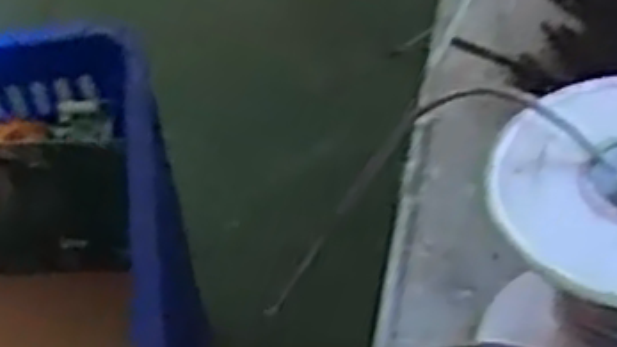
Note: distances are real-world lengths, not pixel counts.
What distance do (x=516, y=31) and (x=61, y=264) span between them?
0.694 meters

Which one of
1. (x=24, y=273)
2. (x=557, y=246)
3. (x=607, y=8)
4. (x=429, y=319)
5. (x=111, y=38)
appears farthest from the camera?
(x=24, y=273)

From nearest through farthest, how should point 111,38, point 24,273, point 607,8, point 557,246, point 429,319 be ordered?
point 557,246
point 429,319
point 607,8
point 111,38
point 24,273

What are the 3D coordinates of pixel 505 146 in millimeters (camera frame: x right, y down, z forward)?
(40, -5, 257)

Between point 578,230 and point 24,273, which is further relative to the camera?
point 24,273

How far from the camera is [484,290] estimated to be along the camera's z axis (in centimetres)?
30.8

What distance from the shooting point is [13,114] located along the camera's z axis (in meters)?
0.993

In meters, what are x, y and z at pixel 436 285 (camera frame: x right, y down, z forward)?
(0.032, 0.028, 0.313)

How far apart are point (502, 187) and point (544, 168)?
1.0 centimetres

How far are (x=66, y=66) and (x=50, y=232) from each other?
0.131m

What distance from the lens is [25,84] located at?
96.5 cm

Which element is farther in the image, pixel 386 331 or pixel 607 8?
pixel 607 8

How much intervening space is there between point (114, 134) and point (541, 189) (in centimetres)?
67.0

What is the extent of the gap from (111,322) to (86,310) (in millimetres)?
23

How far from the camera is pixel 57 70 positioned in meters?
0.959

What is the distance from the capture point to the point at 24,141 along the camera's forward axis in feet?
3.082

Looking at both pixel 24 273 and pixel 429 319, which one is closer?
pixel 429 319

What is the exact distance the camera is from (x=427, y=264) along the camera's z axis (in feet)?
1.045

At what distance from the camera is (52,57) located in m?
0.939

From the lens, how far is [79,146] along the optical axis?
2.985 feet

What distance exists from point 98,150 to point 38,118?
0.094m

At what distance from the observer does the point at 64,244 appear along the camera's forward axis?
981 mm

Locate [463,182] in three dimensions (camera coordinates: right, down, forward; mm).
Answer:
(40, 2, 325)
